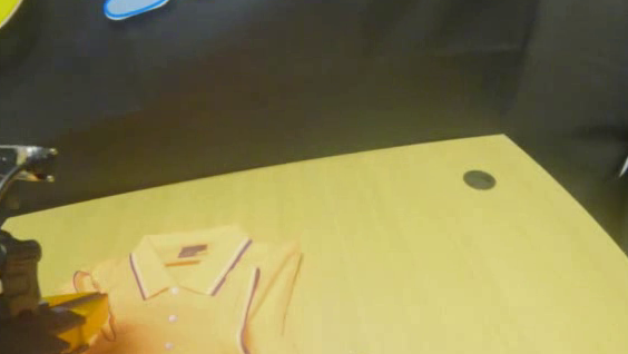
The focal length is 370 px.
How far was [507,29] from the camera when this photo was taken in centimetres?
51.0

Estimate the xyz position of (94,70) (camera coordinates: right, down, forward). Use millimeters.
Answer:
(-359, -213, 486)

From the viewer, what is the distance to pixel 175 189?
637mm

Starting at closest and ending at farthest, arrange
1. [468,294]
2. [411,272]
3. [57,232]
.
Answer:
[468,294], [411,272], [57,232]

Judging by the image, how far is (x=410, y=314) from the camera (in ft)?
1.126

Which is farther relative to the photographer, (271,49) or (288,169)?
(288,169)

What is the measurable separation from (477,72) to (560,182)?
0.300 meters

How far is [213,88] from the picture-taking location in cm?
54.3

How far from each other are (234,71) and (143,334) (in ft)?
1.461

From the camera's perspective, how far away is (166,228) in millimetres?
537

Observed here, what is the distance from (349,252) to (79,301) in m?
0.328

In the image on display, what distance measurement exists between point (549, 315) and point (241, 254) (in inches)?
15.60

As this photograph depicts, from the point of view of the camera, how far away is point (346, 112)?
60.3 centimetres

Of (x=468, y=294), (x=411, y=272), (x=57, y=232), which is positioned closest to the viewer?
(x=468, y=294)

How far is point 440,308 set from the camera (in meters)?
0.342

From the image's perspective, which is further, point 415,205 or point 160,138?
point 160,138

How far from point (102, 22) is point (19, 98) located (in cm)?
24.2

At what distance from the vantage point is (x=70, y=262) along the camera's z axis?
0.486 meters

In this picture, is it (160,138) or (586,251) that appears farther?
(160,138)

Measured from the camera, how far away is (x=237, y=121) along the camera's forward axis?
58.9cm

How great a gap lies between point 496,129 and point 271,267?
53.4 cm

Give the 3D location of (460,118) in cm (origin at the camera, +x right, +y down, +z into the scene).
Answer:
(27.5, -13.1, 62.7)

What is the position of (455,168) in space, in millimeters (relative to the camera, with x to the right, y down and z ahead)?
(244, -21, 580)
